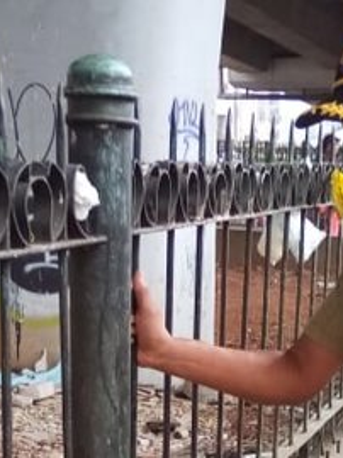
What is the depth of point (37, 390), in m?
5.29
